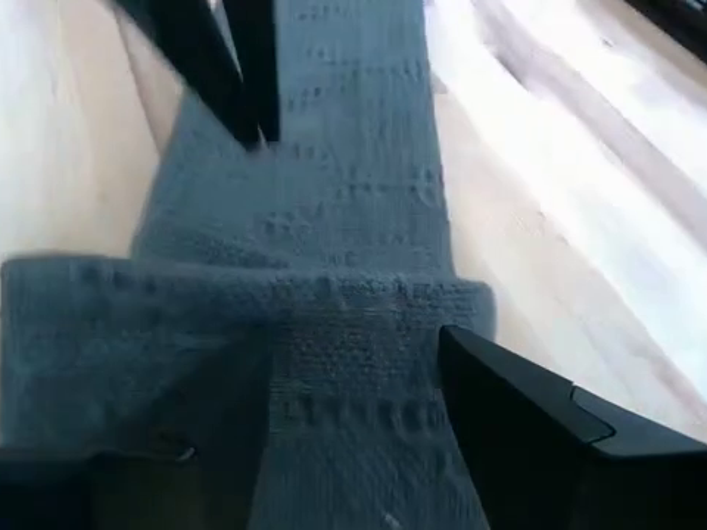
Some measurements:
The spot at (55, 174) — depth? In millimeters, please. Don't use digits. one hundred seventy-one millimetres
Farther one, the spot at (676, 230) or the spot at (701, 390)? the spot at (676, 230)
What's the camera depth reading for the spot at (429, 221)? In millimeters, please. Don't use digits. one hundred eighty-four millimetres
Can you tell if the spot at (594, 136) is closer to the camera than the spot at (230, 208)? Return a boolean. false
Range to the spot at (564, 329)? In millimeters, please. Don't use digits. one hundred eighty millimetres
